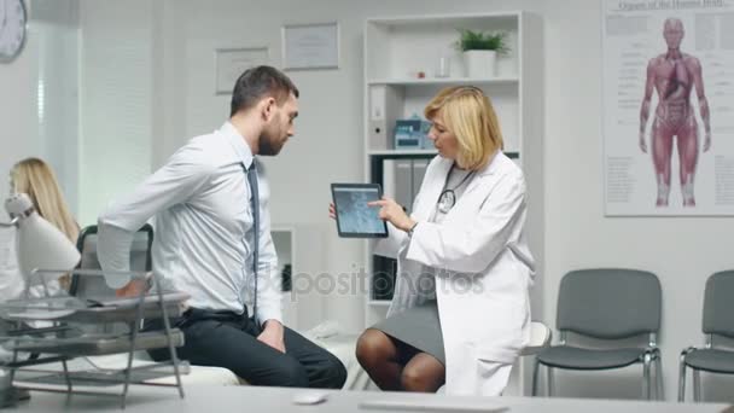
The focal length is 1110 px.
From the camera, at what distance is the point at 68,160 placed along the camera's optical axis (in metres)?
6.04

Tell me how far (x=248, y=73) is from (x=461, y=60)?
216cm

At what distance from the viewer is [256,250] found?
3.60 metres

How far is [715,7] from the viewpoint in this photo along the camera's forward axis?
528 cm

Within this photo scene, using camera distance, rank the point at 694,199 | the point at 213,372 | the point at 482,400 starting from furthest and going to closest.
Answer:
the point at 694,199 → the point at 213,372 → the point at 482,400

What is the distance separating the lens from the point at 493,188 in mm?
3613

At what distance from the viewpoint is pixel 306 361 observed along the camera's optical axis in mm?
3549

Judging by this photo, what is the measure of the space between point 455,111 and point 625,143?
2034 millimetres

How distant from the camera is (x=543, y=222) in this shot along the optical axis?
18.2 ft

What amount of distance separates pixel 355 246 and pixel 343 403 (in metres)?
3.79

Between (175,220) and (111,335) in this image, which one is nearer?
(111,335)

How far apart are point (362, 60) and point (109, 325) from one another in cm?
383

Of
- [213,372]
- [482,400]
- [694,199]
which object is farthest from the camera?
[694,199]

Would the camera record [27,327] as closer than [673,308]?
Yes

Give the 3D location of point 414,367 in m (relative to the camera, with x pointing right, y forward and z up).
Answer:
(0.15, 3.53, -0.51)

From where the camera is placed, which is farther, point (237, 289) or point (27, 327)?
point (237, 289)

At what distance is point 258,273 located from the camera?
365cm

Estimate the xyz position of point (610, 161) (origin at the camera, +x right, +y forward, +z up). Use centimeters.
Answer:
(119, 546, 22)

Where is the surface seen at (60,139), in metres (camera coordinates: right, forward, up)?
(-1.64, 5.98, 0.36)

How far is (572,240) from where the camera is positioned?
5535 mm

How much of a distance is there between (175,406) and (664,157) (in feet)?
12.5

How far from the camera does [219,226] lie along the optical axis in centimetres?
343

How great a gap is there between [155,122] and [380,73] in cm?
125
